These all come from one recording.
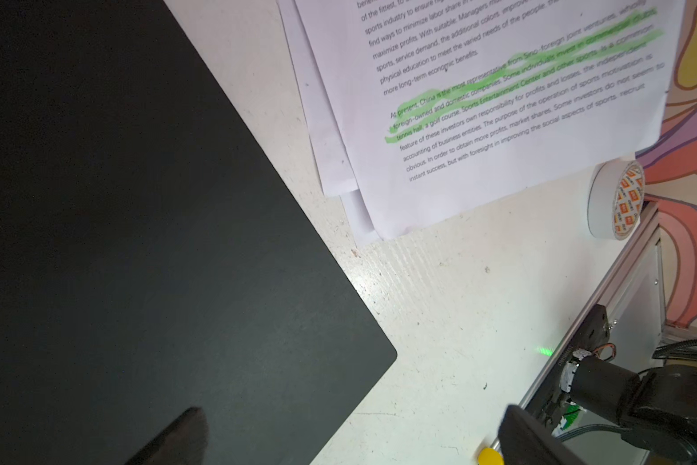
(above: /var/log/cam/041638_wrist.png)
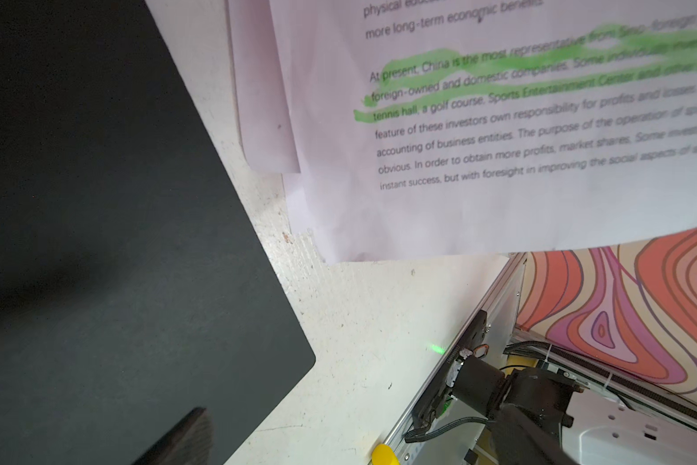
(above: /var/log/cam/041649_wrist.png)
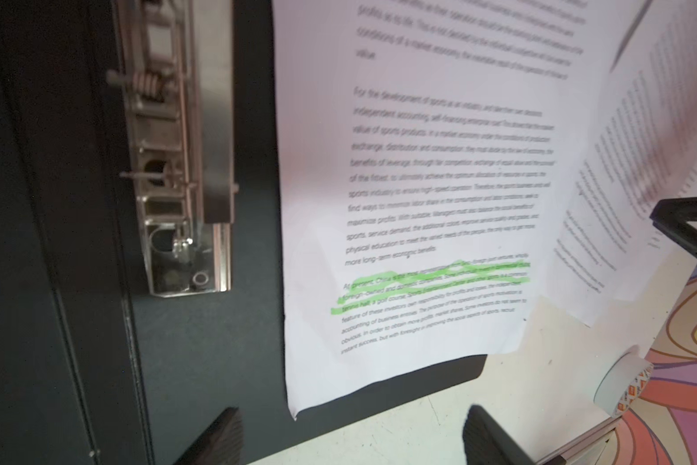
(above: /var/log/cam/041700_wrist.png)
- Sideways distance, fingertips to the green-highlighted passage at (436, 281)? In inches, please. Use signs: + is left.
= -2.3
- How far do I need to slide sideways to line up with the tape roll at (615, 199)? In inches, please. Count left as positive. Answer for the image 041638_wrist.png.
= -12.4
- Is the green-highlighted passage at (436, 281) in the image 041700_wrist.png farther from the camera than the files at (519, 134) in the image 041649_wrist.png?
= yep
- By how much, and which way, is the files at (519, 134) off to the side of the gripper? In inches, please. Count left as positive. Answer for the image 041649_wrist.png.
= -2.4
